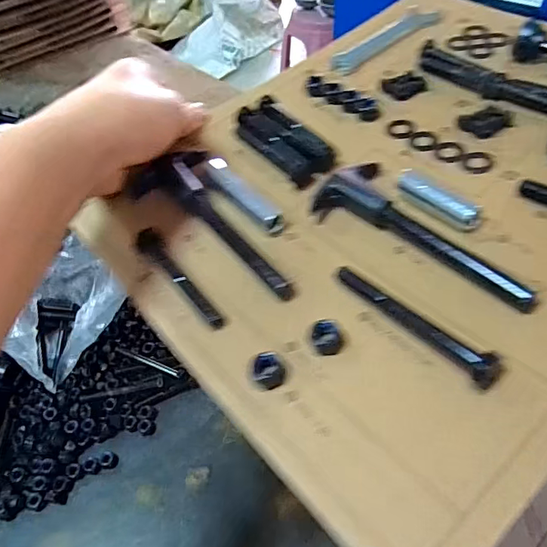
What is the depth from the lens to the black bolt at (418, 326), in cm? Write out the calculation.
Opposite edges: (342, 268), (494, 384)
Real size parallel to the image plane ≈ 9.2 cm
Size in pixels = √((494 - 342)² + (384 - 268)²) = 191 px
Focal length ≈ 470 px
Depth = focal length × real size / size in pixels = 470 × 9.2 / 191 = 22.6 cm
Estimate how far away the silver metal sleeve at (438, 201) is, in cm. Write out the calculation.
Opposite edges: (397, 179), (480, 224)
Real size parallel to the image plane ≈ 5.3 cm
Size in pixels = √((480 - 397)² + (224 - 179)²) = 94 px
Depth = focal length × real size / size in pixels = 470 × 5.3 / 94 = 26.5 cm
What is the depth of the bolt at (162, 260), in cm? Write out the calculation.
Opposite edges: (140, 231), (214, 329)
Real size parallel to the image plane ≈ 6.9 cm
Size in pixels = √((214 - 140)² + (329 - 231)²) = 123 px
Depth = focal length × real size / size in pixels = 470 × 6.9 / 123 = 26.4 cm
